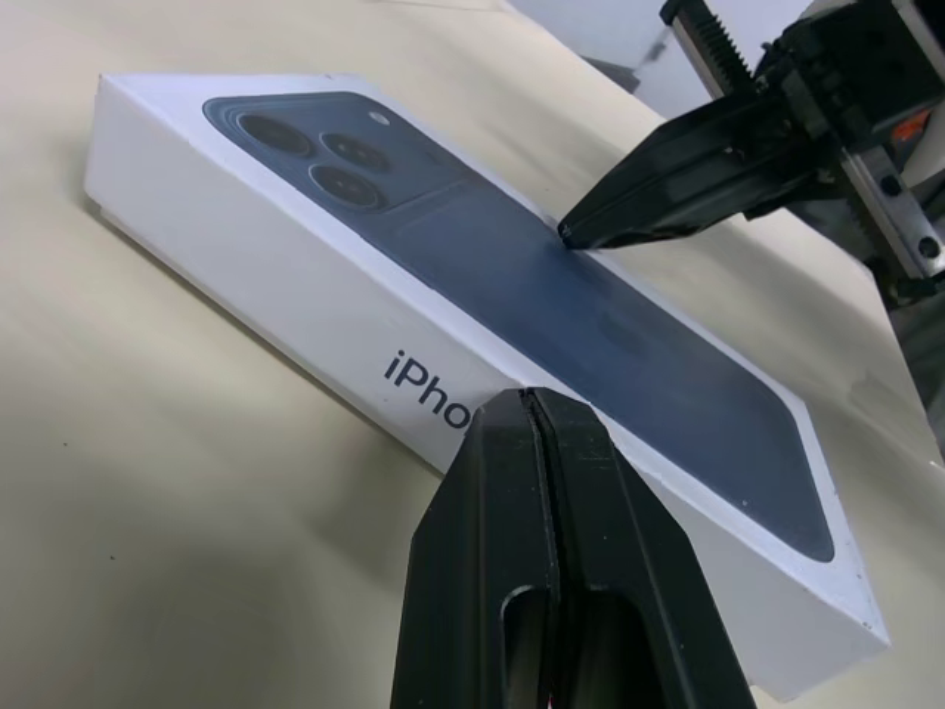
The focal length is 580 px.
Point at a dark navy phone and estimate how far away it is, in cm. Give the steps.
Pixel: (343, 148)
Edges: (271, 96), (817, 496)
Apparent size = sqrt((817 - 271)^2 + (496 - 96)^2) = 677 px
Real size ≈ 16.1 cm
Distance from the camera = focal length * real size / apparent size = 580 * 16.1 / 677 = 13.8 cm
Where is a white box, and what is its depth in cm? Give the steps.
Pixel: (208, 163)
Edges: (130, 75), (885, 629)
Apparent size = sqrt((885 - 130)^2 + (629 - 75)^2) = 936 px
Real size ≈ 17.9 cm
Distance from the camera = focal length * real size / apparent size = 580 * 17.9 / 936 = 11.1 cm
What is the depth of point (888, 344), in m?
0.40
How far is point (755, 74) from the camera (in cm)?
17.5
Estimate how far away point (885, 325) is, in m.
0.44
